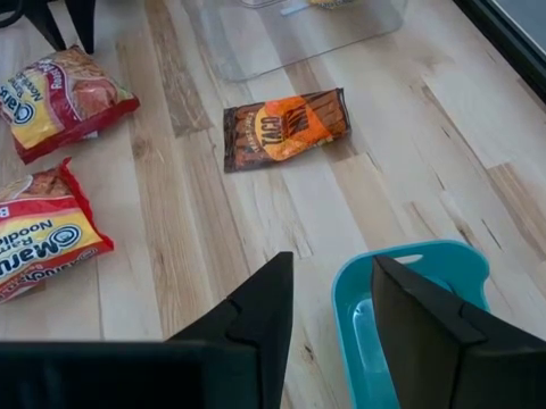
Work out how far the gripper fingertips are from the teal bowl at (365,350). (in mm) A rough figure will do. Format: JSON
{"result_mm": 185}
